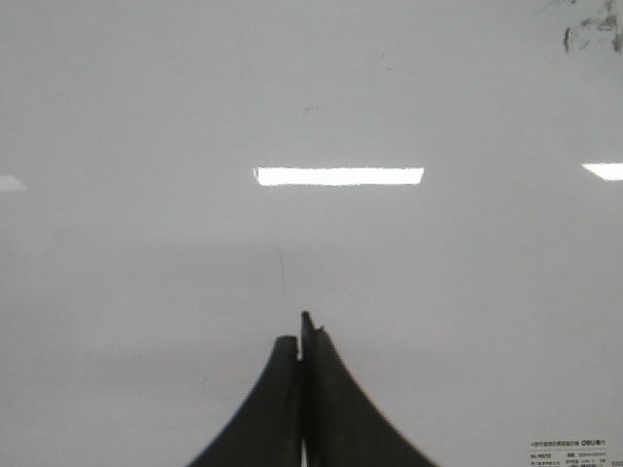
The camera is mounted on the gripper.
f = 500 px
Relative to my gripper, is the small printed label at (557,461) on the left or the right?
right
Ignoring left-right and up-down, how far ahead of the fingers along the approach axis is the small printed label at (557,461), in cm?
approximately 17.3 cm
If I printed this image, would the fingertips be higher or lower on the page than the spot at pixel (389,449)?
higher
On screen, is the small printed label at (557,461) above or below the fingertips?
below
